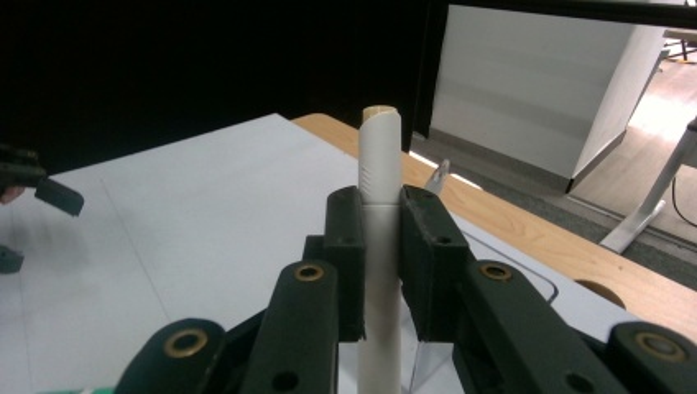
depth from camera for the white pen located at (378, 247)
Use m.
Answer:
Looks like 0.095 m.
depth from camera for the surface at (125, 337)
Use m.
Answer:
Looks like 0.281 m.
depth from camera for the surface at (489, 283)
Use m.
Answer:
Looks like 0.068 m.
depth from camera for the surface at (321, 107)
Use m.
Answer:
Looks like 1.355 m.
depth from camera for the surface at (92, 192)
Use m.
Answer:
Looks like 0.442 m.
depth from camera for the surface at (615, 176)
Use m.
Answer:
Looks like 1.675 m.
